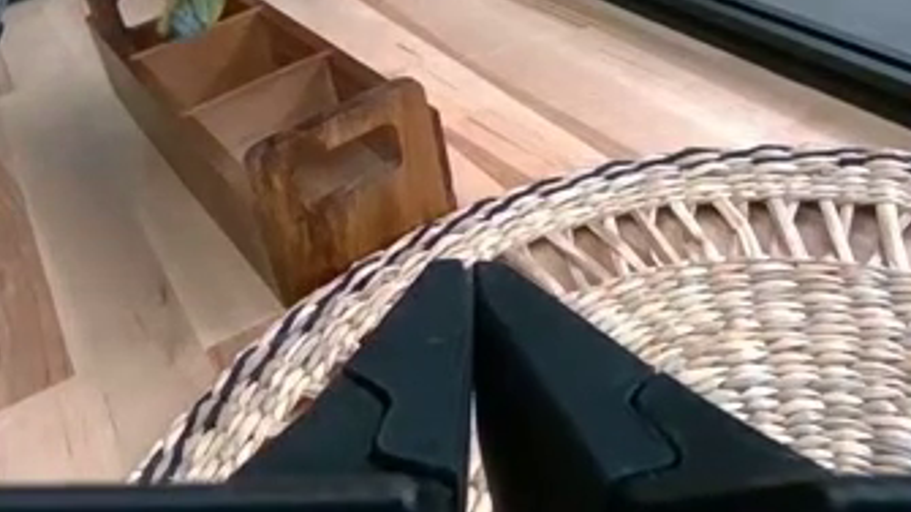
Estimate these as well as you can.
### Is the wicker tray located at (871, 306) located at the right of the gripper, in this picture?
Yes

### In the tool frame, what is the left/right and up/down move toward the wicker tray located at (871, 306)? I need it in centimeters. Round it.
Right 13 cm, down 9 cm

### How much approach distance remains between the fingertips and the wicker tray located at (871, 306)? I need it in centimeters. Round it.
14 cm

